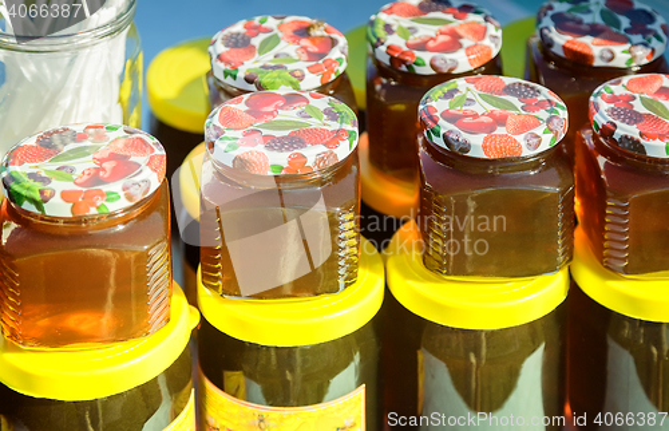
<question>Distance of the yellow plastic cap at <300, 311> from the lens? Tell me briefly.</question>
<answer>Roughly 61.9 centimetres.</answer>
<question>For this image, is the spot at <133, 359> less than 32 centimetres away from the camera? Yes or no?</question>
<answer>no</answer>
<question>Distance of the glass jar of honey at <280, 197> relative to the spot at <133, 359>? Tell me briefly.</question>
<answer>Just about 9.4 centimetres.</answer>
